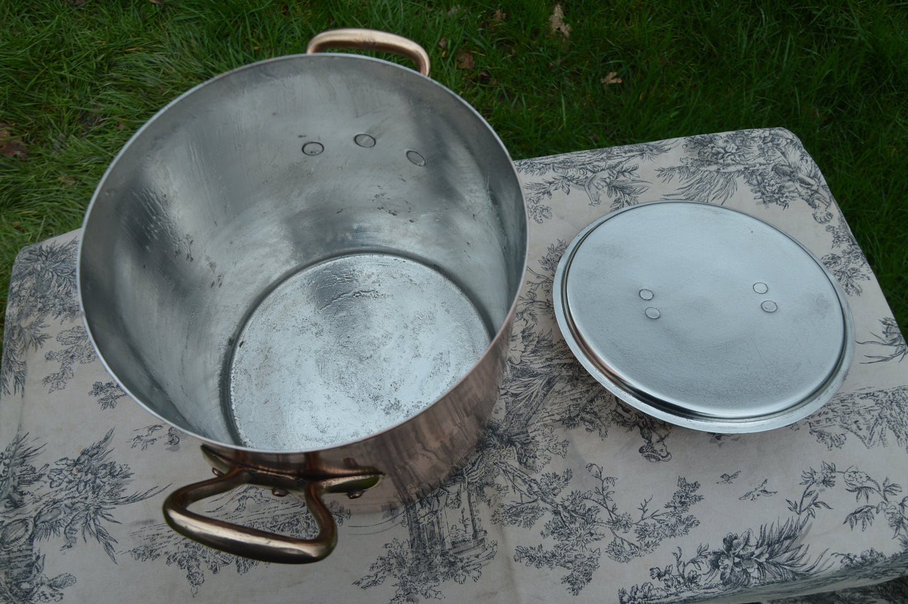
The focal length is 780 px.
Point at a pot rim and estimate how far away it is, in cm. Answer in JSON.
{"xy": [228, 75], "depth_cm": 57.5}
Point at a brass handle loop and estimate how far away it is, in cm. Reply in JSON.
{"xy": [254, 536], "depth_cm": 44.5}
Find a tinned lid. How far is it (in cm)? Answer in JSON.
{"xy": [703, 315], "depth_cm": 59.4}
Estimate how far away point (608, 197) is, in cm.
70.8
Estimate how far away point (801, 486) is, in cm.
57.7
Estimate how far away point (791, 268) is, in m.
0.61
